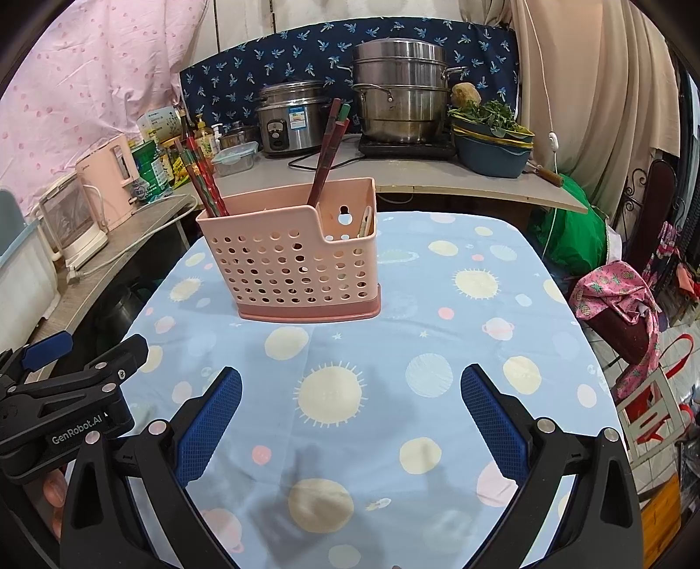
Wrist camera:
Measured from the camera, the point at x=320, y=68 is 77 cm away.
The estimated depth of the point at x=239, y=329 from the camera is 32 cm.
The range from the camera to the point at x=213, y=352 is 29 cm.
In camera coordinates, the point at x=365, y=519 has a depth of 16 cm.
